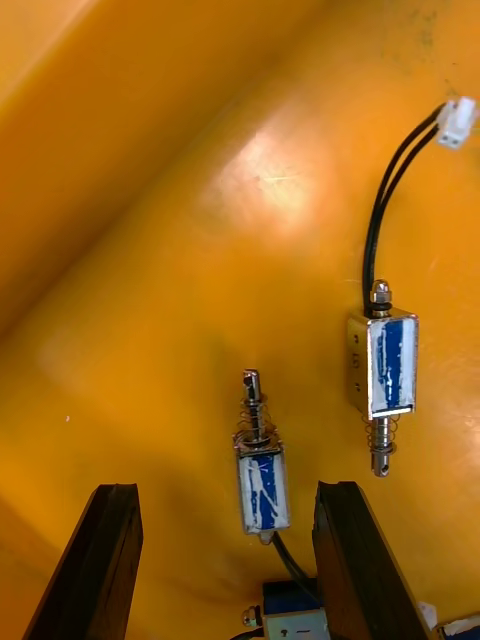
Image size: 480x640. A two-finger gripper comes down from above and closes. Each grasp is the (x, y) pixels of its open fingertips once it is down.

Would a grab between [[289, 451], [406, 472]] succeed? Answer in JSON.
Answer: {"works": false, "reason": "off_balance"}

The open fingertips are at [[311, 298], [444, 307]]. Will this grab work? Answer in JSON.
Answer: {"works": true}

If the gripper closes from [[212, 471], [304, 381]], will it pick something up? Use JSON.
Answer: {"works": false, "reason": "slips"}

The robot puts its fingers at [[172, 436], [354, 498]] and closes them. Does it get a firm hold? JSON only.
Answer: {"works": true}

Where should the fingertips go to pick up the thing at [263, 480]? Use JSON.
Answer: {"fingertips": [[202, 449], [316, 438]]}

